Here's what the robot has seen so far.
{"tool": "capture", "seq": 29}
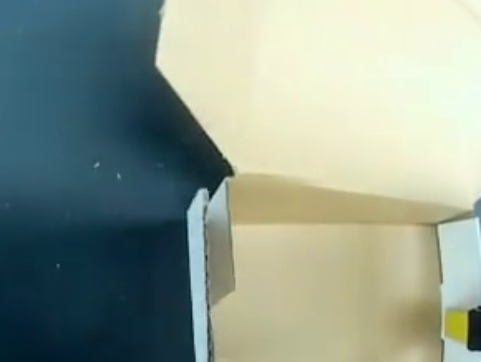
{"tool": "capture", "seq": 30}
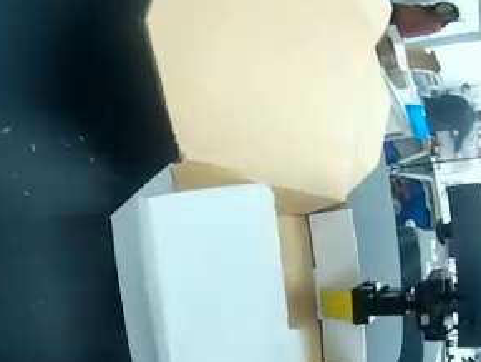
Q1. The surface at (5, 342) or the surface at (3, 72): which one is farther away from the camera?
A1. The surface at (3, 72)

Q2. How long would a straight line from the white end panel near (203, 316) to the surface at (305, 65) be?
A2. ~0.122 metres

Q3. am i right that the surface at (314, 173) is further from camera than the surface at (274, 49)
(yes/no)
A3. Yes

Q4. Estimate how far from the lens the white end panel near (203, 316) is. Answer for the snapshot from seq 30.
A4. ~0.104 metres

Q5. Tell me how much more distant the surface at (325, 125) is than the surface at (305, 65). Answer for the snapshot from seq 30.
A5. ~0.036 metres

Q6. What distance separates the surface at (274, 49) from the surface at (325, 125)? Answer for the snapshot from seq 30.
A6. ~0.072 metres

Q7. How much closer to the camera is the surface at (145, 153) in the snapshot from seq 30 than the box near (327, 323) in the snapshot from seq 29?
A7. 0.026 metres

